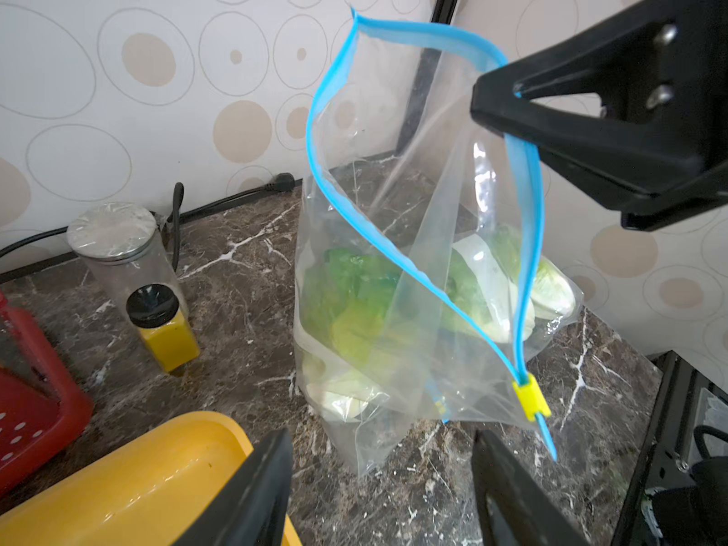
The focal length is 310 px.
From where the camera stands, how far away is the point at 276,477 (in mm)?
86

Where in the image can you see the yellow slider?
(533,396)

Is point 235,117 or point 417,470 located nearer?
point 417,470

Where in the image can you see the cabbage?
(349, 302)

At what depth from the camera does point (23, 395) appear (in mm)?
270

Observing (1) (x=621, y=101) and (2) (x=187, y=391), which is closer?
(1) (x=621, y=101)

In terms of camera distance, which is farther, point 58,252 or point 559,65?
point 58,252

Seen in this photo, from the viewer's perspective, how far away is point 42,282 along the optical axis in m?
0.42

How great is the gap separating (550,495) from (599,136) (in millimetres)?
436

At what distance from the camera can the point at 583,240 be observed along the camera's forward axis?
60.3 centimetres

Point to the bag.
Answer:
(419, 359)

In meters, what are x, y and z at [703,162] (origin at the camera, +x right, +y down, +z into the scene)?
(0.108, -0.033, 0.091)

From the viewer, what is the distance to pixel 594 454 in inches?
16.25

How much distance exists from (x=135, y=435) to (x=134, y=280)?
0.16 meters

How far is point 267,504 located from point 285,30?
0.58 metres

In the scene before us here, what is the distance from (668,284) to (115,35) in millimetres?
901

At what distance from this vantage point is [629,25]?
0.11m

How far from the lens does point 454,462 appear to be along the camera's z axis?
377mm

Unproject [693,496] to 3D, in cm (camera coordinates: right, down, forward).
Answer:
(37.5, 23.8, 32.6)

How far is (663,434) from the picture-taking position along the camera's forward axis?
0.45 meters
